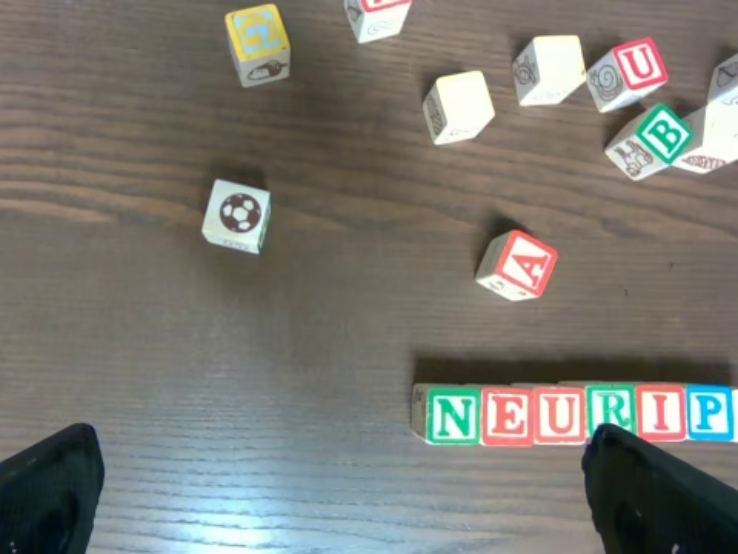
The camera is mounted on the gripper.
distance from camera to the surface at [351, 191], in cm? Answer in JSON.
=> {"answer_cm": 30.4}
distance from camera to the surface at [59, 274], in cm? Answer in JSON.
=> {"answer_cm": 26.8}
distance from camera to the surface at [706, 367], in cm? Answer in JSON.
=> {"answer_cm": 33.1}
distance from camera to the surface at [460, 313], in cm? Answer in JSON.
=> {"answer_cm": 30.6}
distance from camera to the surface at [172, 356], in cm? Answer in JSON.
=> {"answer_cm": 27.3}
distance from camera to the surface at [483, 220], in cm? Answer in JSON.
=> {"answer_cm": 31.7}
